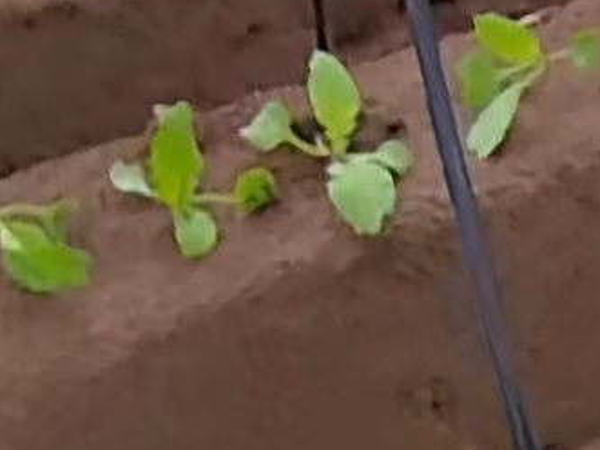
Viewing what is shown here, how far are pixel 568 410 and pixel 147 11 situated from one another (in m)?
0.520

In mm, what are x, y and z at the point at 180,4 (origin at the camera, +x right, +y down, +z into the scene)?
(-97, -179, 1085)

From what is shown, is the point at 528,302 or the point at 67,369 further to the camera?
the point at 528,302

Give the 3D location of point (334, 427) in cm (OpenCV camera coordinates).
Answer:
(1.8, 10.3, 67.6)

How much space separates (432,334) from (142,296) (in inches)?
6.11

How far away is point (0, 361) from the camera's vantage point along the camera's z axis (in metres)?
0.620

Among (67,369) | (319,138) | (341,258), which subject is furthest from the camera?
(319,138)

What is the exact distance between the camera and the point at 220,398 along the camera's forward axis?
648 mm

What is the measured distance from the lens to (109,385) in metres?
0.624

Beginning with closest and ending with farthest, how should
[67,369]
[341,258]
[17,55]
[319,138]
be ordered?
[67,369] → [341,258] → [319,138] → [17,55]

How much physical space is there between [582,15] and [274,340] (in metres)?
0.401

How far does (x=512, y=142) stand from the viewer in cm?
76.3

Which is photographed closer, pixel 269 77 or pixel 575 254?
pixel 575 254

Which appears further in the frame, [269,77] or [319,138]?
[269,77]

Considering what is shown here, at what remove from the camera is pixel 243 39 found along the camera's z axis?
1.108 meters

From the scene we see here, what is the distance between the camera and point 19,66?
104.2cm

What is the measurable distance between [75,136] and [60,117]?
0.020 m

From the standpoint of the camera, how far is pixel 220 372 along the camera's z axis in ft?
2.126

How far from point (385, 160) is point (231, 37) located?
1.290 ft

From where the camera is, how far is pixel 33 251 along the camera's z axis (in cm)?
64.5

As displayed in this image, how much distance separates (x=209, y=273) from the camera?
2.188 feet

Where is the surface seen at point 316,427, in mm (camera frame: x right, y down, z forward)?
(8, 102, 671)

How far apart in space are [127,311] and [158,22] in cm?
47.8
